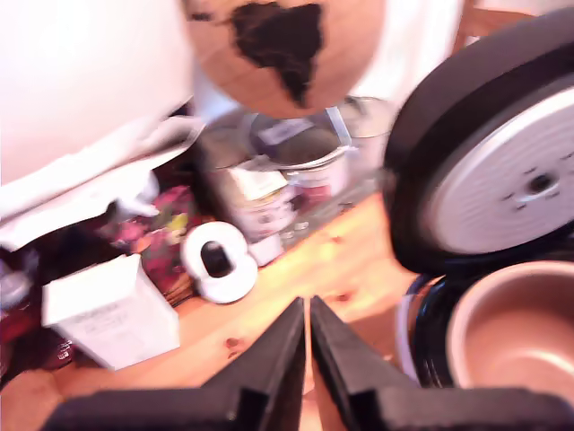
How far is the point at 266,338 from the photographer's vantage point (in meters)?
0.100

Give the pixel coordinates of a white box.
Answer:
[113, 310]

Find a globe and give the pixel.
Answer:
(287, 53)

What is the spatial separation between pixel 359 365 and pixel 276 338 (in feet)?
0.074

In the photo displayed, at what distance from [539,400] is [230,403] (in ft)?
0.136

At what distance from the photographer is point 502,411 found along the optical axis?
53 mm

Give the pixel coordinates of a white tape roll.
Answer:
(218,262)

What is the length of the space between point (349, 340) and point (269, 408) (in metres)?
0.029

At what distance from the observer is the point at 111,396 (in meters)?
0.058

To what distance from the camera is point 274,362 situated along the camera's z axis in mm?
89

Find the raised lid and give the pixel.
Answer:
(502,180)

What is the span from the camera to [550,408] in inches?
2.09

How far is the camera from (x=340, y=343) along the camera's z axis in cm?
9.7

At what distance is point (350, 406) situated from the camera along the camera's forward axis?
0.236ft

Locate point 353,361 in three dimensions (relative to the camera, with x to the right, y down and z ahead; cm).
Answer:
(1.4, 3.2, 8.9)

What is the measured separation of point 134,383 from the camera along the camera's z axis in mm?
463

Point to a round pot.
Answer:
(517, 333)

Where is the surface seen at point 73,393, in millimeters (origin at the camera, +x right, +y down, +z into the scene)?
(-249, 206, 468)
